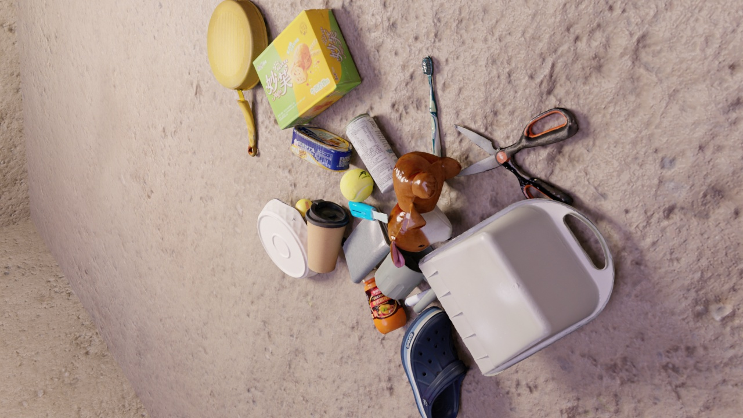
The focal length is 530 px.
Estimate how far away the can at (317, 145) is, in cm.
108.0
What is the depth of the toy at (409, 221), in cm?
89.9
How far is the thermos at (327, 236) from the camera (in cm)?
113.1
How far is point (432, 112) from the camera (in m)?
0.894
